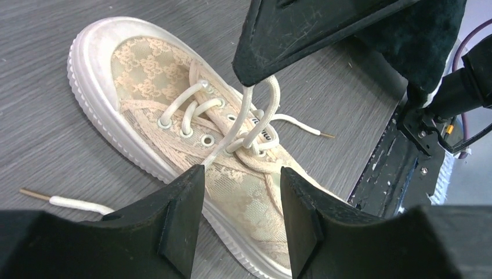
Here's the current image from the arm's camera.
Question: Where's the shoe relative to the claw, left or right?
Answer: left

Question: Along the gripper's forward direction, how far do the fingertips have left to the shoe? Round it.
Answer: ~4 cm

